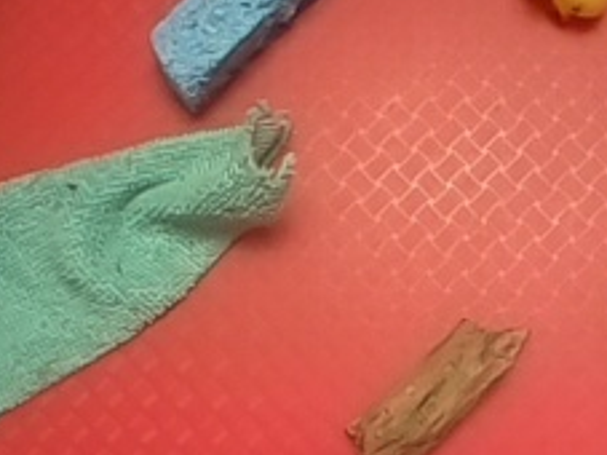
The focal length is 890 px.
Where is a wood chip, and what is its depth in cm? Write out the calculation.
Position in the image: (439, 397)
Edge pixels: (412, 367), (462, 419)
Span in pixels = √((462 − 412)² + (419 − 367)²) = 72 px
Real span ≈ 2.3 cm
Depth = focal length × real span ÷ span in pixels = 890 × 2.3 ÷ 72 = 28.4 cm
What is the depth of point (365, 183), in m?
0.304
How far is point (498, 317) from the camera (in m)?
0.298
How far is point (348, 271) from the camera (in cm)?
30.1
